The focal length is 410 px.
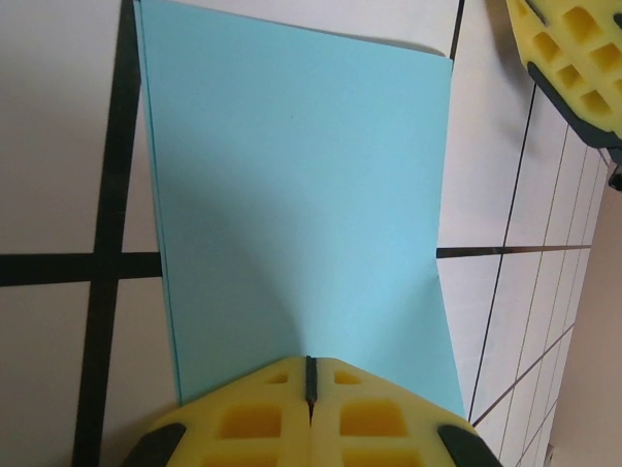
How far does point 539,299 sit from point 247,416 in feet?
0.85

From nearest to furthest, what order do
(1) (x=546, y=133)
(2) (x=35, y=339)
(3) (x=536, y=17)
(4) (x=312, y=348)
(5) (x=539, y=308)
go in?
1. (2) (x=35, y=339)
2. (4) (x=312, y=348)
3. (3) (x=536, y=17)
4. (1) (x=546, y=133)
5. (5) (x=539, y=308)

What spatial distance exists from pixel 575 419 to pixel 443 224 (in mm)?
609

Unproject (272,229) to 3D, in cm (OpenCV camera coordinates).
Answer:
(-0.7, -0.1, 7.6)

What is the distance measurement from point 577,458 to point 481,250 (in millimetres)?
599

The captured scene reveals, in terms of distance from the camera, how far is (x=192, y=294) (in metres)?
0.07

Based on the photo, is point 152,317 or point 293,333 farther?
point 293,333

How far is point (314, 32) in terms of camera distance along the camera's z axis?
0.07 meters

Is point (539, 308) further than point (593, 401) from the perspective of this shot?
No

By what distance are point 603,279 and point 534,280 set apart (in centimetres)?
38.5

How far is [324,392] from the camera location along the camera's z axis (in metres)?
0.07

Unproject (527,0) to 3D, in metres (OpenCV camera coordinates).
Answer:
(0.067, -0.072, 0.125)

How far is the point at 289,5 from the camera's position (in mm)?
67

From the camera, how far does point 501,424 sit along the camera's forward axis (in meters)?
0.26

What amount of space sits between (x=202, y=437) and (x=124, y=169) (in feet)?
0.13

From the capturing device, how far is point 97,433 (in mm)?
58

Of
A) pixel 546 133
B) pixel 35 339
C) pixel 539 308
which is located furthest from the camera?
pixel 539 308

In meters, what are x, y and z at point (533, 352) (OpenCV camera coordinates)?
(0.160, 0.085, 0.294)

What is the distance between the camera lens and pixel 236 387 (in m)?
0.08

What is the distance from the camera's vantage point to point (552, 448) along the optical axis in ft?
1.95

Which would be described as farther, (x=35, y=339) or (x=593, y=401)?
(x=593, y=401)

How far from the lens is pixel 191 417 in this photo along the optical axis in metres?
0.07

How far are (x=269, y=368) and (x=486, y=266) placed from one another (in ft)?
0.40
